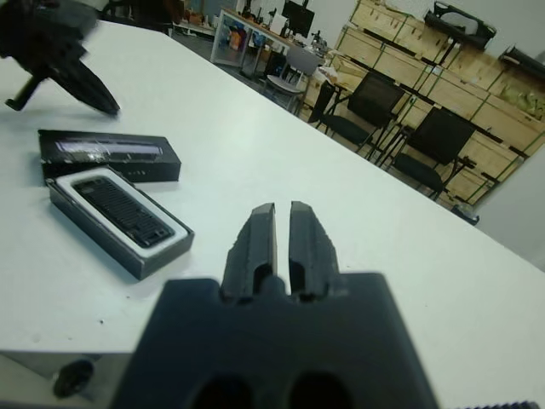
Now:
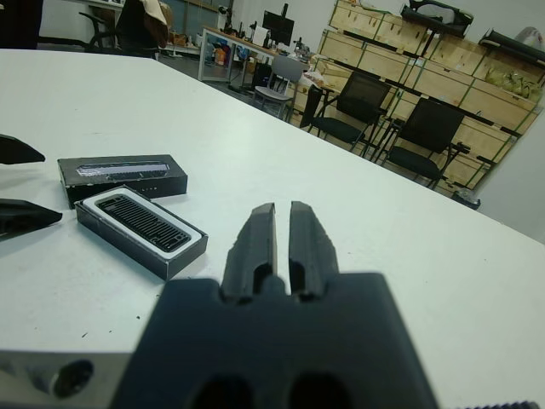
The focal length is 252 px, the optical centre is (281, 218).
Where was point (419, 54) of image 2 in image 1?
[437, 63]
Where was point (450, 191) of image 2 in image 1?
[450, 204]
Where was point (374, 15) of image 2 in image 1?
[396, 17]
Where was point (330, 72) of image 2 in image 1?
[345, 69]
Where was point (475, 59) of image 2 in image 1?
[493, 74]
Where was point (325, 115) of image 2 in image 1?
[335, 113]
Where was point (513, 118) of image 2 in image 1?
[522, 138]
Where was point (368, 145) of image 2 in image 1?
[374, 148]
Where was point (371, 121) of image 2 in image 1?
[381, 125]
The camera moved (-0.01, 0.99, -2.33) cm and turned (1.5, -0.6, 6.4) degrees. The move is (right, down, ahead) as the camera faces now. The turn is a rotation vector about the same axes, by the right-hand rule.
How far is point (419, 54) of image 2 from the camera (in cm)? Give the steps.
Match in image 1: (437, 63)
Lens distortion: small
Without the rotation = (437, 63) rotated by (-1.5, 0.6, -6.4) degrees = (420, 55)
Disparity in x = 420 − 419 = 1 px, too small to triangulate
Depth by eye ≈ 233.1 cm
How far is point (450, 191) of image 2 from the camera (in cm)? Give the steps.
Match in image 1: (450, 204)
Lens distortion: small
Without the rotation = (450, 204) rotated by (-1.5, 0.6, -6.4) degrees = (451, 192)
Disparity in x = 451 − 450 = 1 px, too small to triangulate
Depth by eye ≈ 235.6 cm
